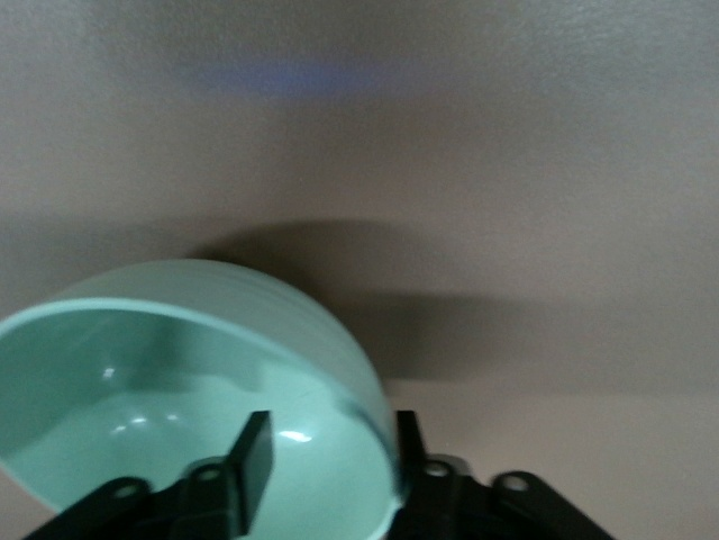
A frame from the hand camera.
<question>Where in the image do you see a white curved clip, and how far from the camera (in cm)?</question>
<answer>I can't tell, because I don't see any white curved clip.</answer>
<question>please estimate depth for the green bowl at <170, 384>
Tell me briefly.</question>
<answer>Depth: 17.4 centimeters.</answer>
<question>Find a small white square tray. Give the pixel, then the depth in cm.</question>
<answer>I can't tell, because I don't see any small white square tray.</answer>
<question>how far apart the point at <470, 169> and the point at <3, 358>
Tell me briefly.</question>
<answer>approx 14.5 centimeters</answer>
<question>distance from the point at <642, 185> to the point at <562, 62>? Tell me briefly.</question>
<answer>That's roughly 4.4 centimeters.</answer>
